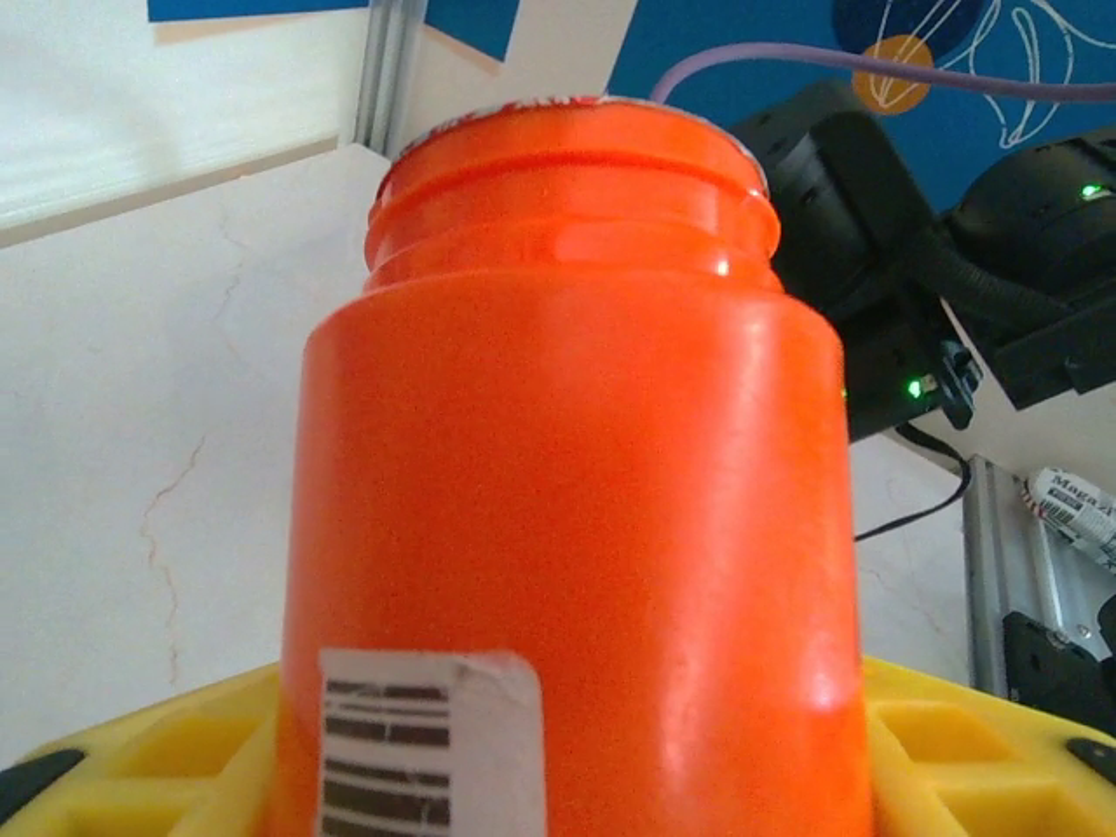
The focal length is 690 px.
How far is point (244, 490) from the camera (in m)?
0.384
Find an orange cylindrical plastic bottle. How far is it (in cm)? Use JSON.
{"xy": [576, 443], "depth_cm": 5.1}
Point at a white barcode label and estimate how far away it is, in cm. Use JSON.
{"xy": [431, 736], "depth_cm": 5.0}
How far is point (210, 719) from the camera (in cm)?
6.7
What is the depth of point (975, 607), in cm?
51.3
